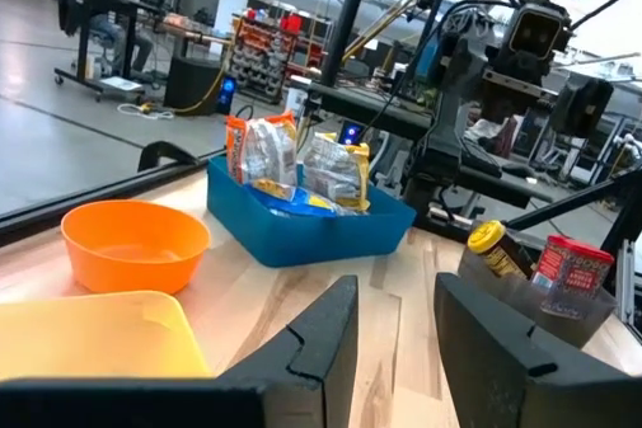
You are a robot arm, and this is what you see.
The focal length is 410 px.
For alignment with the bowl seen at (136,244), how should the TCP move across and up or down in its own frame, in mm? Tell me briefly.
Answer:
Move 232 millimetres left and 107 millimetres down.
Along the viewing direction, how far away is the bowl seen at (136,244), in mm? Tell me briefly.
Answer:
It's 407 millimetres away.
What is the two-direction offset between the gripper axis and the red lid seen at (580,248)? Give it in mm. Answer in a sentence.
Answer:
It's 228 millimetres right and 126 millimetres down in the gripper's frame.
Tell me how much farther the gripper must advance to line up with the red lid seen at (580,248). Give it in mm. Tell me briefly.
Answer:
It's 311 millimetres.
